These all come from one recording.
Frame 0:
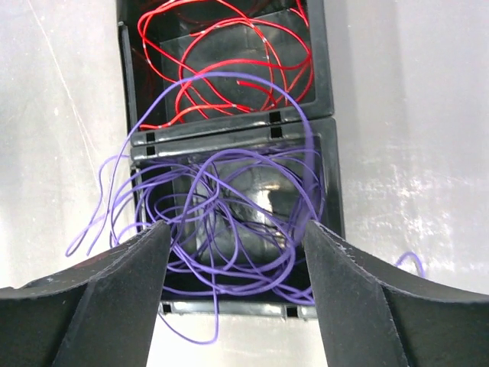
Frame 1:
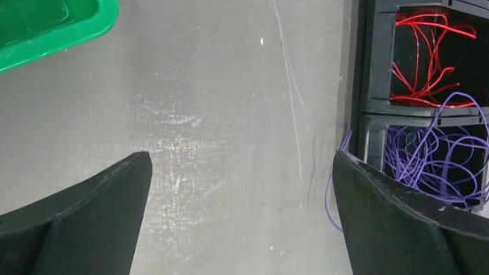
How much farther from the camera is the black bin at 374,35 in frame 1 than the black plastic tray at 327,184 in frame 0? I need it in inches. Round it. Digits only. 7
